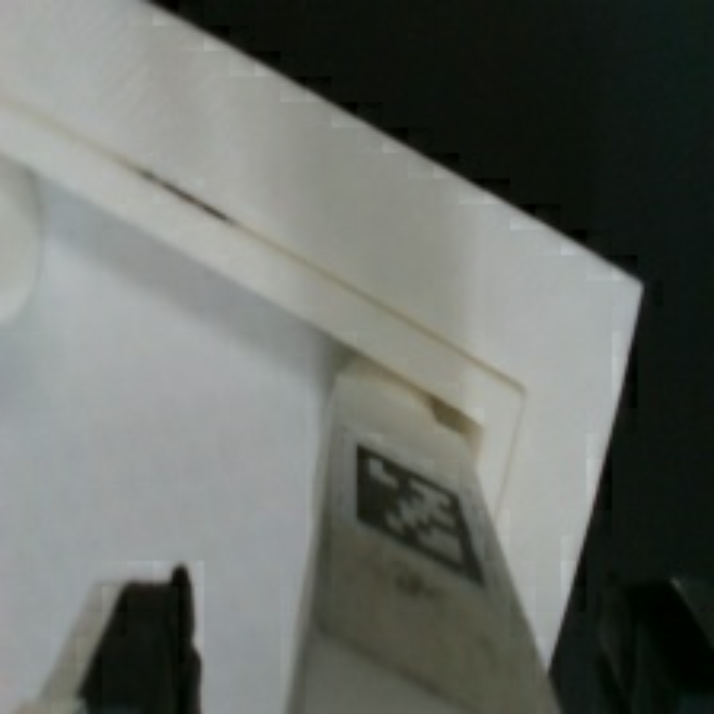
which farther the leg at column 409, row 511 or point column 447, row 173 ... point column 447, row 173
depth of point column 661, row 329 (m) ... 0.140
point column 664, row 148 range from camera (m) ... 0.133
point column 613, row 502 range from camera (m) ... 0.146
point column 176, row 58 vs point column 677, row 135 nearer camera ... point column 176, row 58
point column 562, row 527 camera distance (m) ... 0.118
